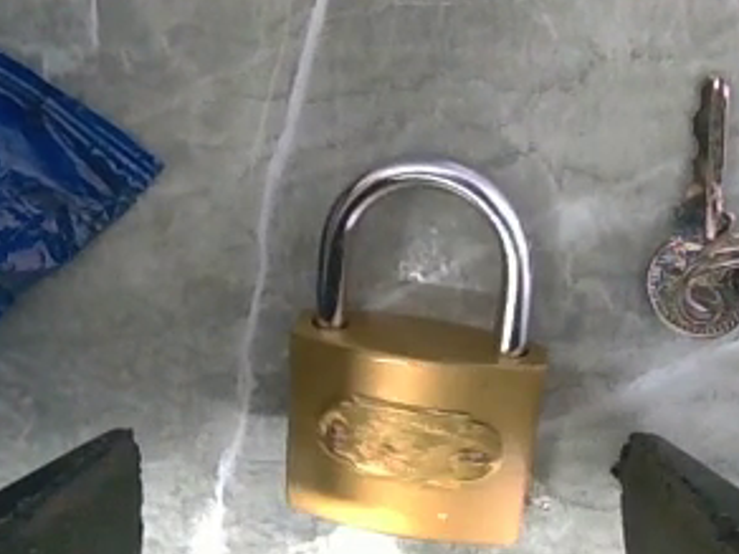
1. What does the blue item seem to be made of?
Shiny plastic film
2. what is distance of the key located at column 709, row 233 to the camera
(in inches) No need to be exact. Return JSON.
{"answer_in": 5}
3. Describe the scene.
A gold-coloured padlock with a shiny silver shackle lies on a grey, marble-like surface with white veins. A metal key is at the right edge and a shiny blue packet is at the left edge. Two dark gripper fingers show in the lower corners.
